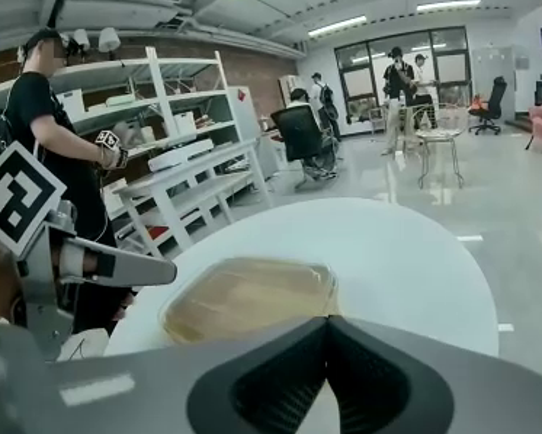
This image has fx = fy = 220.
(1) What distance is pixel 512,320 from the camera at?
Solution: about 0.483 metres
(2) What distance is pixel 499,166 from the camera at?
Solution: about 1.401 metres
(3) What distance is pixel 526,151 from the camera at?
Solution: about 1.412 metres
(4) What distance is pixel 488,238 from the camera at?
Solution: about 0.845 metres
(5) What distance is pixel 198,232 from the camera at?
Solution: about 2.322 metres
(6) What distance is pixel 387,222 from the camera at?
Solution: about 0.307 metres
